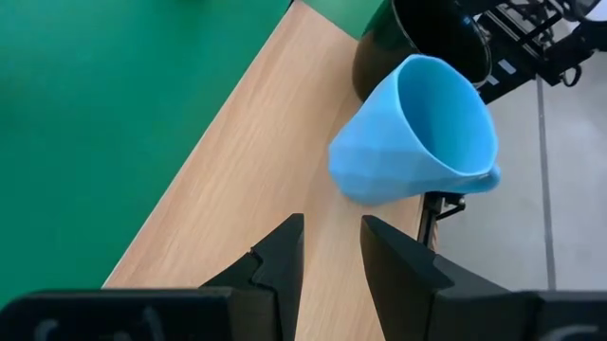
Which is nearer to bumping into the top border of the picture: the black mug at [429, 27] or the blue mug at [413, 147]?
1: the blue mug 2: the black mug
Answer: 2: the black mug
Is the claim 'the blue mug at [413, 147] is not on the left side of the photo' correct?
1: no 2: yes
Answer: 2: yes
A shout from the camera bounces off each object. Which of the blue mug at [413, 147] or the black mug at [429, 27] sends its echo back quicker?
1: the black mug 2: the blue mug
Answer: 2: the blue mug
